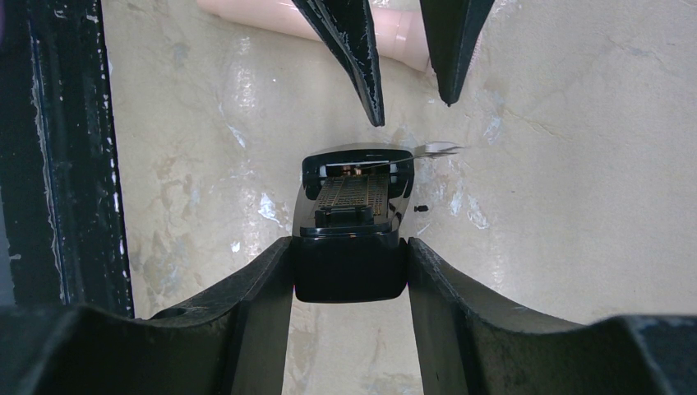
The distance between the lens and the spot at pixel (184, 318) is 6.9 centimeters.
The distance between the camera and the spot at pixel (286, 78) comes out to 31.7 centimeters.
Relative to the camera, the spot at pixel (28, 255) sits at a depth of 33.7 centimeters.
Seen from the camera, the spot at pixel (155, 297) lies at a depth of 34.0 centimeters.
From the lens, the spot at pixel (213, 73) is about 32.1 centimeters away.
Looking through the camera, the spot at pixel (512, 68) is about 30.3 centimeters away.
The spot at pixel (265, 172) has a depth from the camera of 32.4 centimeters.
